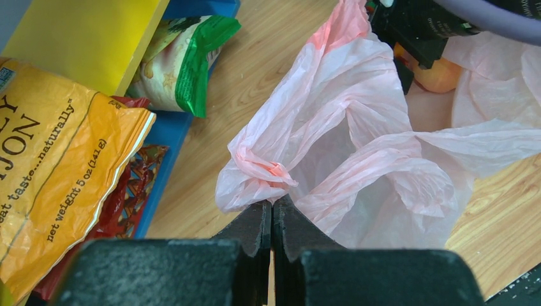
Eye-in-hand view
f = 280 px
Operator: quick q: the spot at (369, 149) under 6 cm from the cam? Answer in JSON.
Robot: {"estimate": false}
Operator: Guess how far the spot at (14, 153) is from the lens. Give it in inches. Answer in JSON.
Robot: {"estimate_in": 9.0}
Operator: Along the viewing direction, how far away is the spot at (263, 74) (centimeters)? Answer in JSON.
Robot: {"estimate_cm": 41.9}
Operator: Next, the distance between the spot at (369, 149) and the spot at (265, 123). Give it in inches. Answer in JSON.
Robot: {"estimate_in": 2.2}
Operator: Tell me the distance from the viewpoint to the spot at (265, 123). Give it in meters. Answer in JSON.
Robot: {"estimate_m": 0.113}
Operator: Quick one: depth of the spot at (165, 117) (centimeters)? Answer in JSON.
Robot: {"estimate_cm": 42.3}
